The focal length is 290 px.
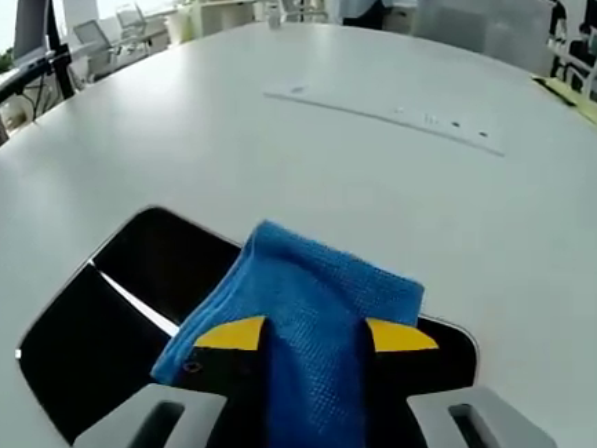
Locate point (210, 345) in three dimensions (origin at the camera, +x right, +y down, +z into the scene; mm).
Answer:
(-30, 42, 90)

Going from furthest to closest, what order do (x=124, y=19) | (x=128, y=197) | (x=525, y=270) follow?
1. (x=124, y=19)
2. (x=128, y=197)
3. (x=525, y=270)

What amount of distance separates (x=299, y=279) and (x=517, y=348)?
13.2cm

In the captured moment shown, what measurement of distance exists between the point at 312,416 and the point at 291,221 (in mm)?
126

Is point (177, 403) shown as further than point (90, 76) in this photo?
No

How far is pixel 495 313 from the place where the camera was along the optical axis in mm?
136

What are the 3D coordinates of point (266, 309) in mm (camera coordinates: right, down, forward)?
(-14, 38, 123)

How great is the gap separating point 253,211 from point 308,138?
104 millimetres

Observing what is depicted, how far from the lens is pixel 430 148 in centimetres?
25.2

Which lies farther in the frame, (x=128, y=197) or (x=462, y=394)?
(x=128, y=197)

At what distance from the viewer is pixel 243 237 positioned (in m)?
0.183

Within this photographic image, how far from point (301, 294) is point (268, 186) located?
0.367 feet

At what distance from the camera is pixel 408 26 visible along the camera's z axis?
6.237 feet

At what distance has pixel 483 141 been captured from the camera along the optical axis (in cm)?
26.3

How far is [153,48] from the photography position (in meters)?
3.111

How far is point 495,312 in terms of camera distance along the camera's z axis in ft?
0.449

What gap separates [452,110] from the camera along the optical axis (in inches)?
12.27

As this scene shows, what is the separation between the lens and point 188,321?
0.127m

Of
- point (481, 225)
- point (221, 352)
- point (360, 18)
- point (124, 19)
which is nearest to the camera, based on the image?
point (221, 352)

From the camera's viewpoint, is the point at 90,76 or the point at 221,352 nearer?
the point at 221,352

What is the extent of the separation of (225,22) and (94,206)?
4047 millimetres

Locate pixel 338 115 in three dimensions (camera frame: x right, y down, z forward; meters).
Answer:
(0.044, -0.118, 0.298)

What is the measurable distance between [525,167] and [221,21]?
13.377 ft
